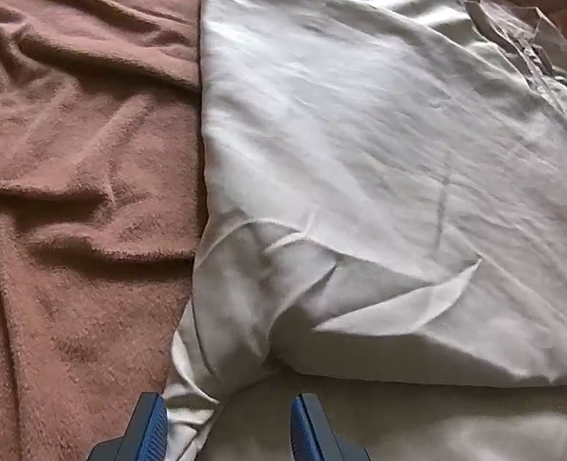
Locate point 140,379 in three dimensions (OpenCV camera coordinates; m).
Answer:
(-0.044, 0.046, 0.128)

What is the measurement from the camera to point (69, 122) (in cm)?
18.4

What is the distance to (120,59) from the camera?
8.17 inches

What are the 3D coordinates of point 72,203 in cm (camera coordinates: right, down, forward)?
(-8.2, -1.3, 15.9)

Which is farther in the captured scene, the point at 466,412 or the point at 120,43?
the point at 120,43

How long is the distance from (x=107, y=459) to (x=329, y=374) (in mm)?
81

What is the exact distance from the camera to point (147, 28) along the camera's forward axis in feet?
0.794

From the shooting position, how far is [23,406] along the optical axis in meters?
0.109

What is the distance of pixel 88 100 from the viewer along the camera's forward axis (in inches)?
7.68

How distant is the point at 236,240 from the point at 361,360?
57 millimetres

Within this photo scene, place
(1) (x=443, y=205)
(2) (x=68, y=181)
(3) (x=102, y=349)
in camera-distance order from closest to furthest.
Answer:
(3) (x=102, y=349)
(2) (x=68, y=181)
(1) (x=443, y=205)

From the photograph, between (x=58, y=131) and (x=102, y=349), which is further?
(x=58, y=131)

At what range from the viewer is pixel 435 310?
0.515 feet

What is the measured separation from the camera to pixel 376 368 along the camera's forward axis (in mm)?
141

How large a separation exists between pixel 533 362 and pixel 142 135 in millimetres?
201

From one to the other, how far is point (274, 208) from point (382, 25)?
204 millimetres

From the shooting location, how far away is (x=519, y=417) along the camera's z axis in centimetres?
14.9

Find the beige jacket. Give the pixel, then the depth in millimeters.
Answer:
[400, 195], 197 millimeters
